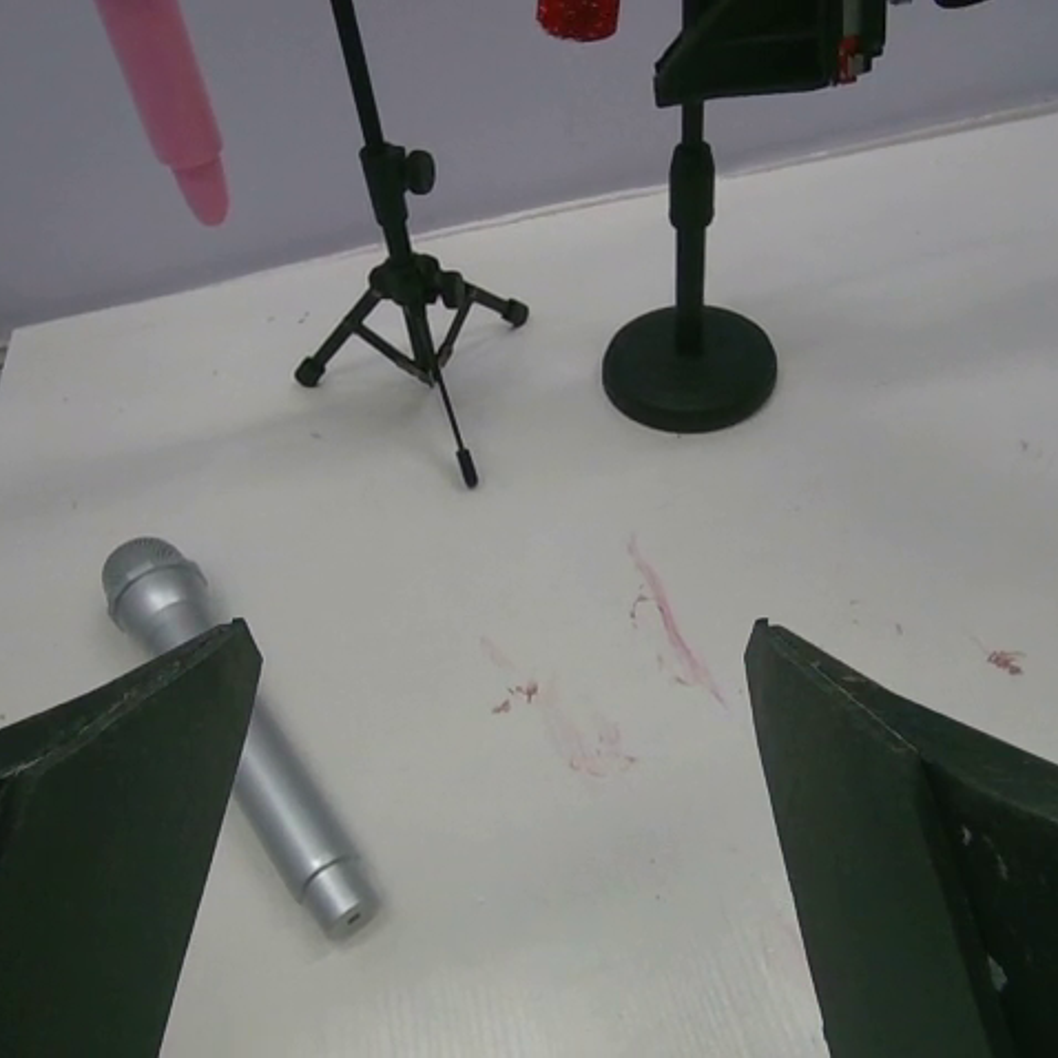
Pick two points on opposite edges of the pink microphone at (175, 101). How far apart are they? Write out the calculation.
Physical size ≈ 3.2 cm
Endpoints: (139, 116), (205, 90)
Size in the image = √((205 - 139)² + (116 - 90)²) = 71 px
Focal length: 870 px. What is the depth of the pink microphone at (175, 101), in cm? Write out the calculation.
Depth = focal length · physical size / size in the image = 870 · 3.2 / 71 = 39.2 cm
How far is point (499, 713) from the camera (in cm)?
41.8
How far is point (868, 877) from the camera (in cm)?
9.6
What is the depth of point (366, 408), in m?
0.569
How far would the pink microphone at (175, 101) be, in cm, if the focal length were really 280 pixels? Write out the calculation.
Depth = focal length · physical size / size in the image = 280 · 3.2 / 71 = 12.6 cm
